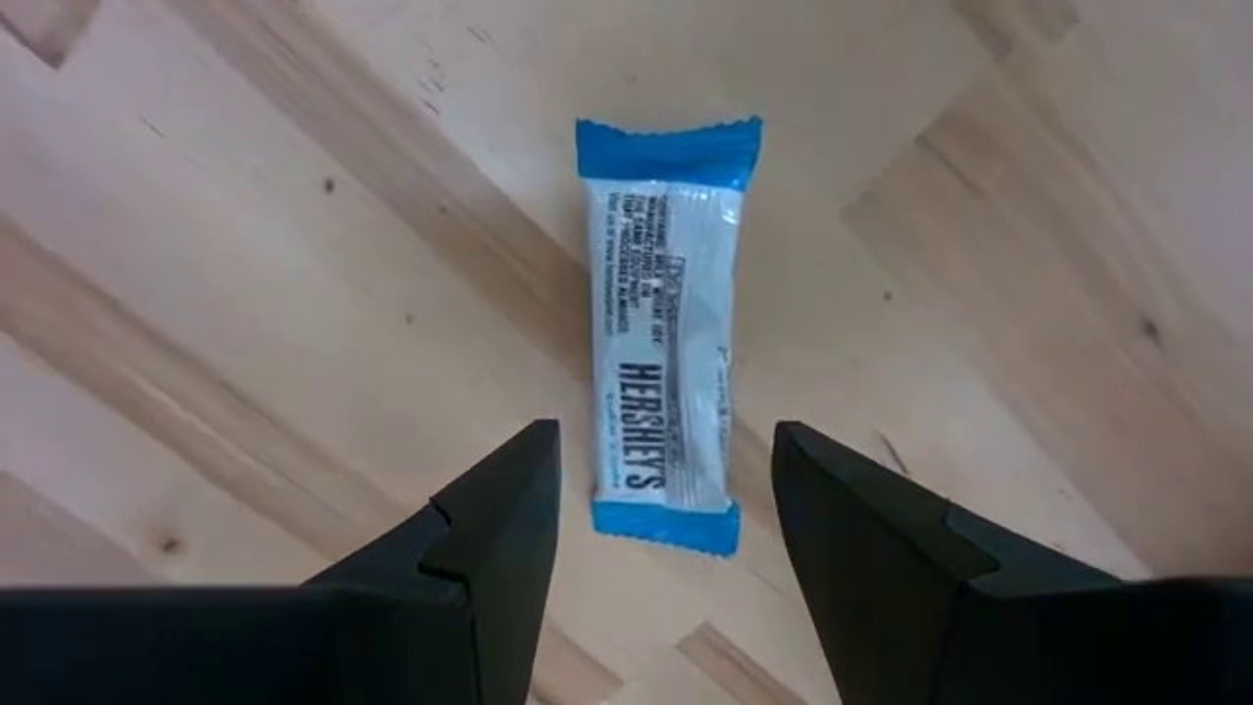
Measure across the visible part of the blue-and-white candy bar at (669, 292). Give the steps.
True size ≈ 9.0 cm
Edge pixels: (669, 132), (669, 545)
Size in pixels = 545 - 132 = 413 px
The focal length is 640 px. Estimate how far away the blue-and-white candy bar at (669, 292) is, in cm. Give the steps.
Distance = focal length × true size / size in pixels = 640 × 9.0 / 413 = 13.9 cm
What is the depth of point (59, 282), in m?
0.139
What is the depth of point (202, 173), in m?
0.132
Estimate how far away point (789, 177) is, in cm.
13.2
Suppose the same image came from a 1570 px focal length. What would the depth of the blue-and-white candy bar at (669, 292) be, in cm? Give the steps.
Distance = focal length × true size / size in pixels = 1570 × 9.0 / 413 = 34.2 cm
